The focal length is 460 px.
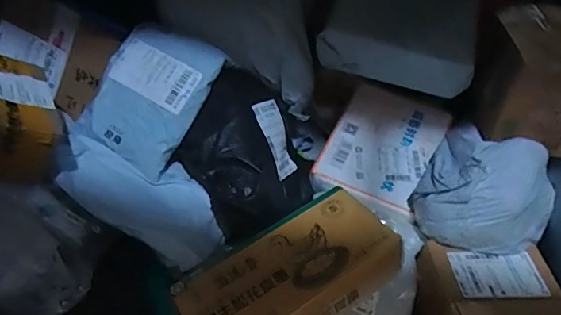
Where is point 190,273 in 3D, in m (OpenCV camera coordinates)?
(-0.123, 0.158, 0.633)

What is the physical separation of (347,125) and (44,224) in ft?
1.629

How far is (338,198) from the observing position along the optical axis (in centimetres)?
66.6

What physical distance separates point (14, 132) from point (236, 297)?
0.330 meters

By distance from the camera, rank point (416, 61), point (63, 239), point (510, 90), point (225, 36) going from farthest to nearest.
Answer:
point (225, 36)
point (416, 61)
point (510, 90)
point (63, 239)

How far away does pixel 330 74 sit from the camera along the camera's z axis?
86.1 cm

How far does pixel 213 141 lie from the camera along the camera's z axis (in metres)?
0.684

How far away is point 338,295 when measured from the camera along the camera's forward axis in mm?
573

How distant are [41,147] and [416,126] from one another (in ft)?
1.943

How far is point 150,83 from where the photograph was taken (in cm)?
69.6

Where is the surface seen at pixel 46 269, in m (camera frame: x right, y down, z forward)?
(-0.276, 0.132, 0.553)

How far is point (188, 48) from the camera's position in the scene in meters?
0.723

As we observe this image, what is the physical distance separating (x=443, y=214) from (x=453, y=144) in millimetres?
138

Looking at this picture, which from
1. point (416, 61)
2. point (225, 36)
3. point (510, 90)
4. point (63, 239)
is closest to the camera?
point (63, 239)

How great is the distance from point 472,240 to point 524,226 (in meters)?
0.074

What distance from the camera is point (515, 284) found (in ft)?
2.107

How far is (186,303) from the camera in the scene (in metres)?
0.575

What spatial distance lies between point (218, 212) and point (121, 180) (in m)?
0.152

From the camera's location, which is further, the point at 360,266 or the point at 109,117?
the point at 109,117

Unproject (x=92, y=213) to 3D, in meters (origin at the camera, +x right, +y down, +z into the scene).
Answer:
(-0.254, 0.076, 0.630)

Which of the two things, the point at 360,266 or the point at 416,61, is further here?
the point at 416,61

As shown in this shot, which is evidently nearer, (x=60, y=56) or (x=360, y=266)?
(x=360, y=266)

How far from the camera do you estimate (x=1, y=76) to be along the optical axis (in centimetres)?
62.8
